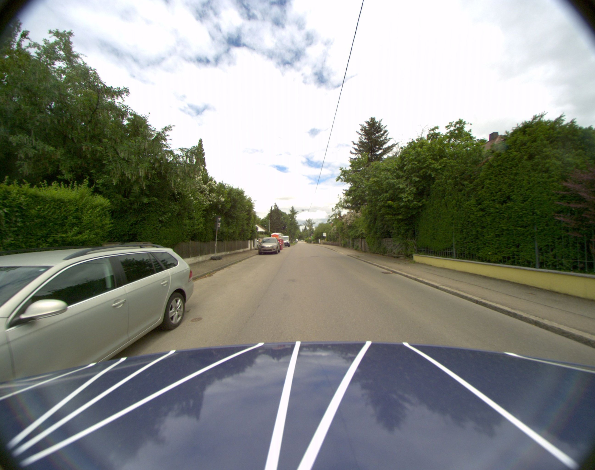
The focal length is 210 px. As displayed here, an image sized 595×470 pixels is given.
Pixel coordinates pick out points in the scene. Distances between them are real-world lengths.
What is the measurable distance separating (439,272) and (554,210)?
4.16 meters

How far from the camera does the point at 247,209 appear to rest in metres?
22.1

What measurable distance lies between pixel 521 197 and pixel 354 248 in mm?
17162

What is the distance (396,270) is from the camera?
951 cm

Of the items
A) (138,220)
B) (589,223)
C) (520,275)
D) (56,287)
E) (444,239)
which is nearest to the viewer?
(56,287)

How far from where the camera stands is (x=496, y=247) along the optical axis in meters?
6.36

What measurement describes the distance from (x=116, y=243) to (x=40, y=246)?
386cm

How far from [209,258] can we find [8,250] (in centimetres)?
954

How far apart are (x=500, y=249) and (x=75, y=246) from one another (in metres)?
11.8

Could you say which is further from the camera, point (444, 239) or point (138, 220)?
point (444, 239)

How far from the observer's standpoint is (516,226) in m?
5.73

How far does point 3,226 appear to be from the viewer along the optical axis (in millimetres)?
4153

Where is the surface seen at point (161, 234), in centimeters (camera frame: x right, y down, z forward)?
(-566, -11, 866)

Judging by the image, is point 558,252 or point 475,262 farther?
point 475,262

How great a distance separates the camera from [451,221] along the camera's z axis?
824cm

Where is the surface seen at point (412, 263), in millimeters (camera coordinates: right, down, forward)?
(6010, 1384, 11065)

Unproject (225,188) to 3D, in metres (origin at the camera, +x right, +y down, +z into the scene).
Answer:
(-5.85, -3.85, 16.65)

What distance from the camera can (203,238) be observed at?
12.7m

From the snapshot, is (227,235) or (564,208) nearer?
(564,208)

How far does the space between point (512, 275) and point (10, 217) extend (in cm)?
1197

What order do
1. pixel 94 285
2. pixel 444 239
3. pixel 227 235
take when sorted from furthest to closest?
pixel 227 235 → pixel 444 239 → pixel 94 285

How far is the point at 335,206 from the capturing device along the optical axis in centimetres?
4376

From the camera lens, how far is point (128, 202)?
8.62 meters
